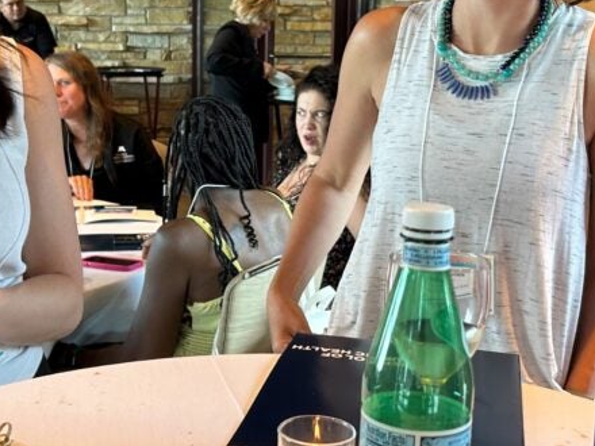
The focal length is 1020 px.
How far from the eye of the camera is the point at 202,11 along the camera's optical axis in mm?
9754

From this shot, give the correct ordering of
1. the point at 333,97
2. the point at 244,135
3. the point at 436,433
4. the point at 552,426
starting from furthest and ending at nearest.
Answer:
the point at 333,97 > the point at 244,135 > the point at 552,426 > the point at 436,433

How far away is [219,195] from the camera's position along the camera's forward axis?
2.61m

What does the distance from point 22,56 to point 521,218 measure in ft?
2.71

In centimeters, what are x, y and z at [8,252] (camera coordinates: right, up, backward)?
(-42, -4, -147)

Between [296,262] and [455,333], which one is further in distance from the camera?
[296,262]

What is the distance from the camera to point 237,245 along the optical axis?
257 centimetres

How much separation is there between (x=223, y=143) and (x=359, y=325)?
4.49 feet

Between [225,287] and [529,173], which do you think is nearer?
[529,173]

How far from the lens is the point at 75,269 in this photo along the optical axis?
5.18 feet

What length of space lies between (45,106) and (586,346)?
36.9 inches

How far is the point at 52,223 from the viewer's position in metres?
1.55

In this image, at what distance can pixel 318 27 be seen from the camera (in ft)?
27.0

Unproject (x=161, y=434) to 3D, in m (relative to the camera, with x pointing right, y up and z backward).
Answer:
(-0.15, -0.23, -1.14)

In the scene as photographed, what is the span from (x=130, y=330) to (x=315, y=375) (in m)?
1.46

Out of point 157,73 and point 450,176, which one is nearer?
point 450,176

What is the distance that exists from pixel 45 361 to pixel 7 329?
0.90 ft

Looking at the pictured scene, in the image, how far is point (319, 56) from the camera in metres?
8.34

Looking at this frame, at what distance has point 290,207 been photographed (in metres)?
2.71

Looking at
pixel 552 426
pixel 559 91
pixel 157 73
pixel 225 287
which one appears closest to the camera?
pixel 552 426

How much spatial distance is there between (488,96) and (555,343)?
412mm

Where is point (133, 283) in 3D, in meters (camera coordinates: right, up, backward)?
(-0.45, -0.16, -2.76)

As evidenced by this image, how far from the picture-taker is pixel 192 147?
3.05 meters
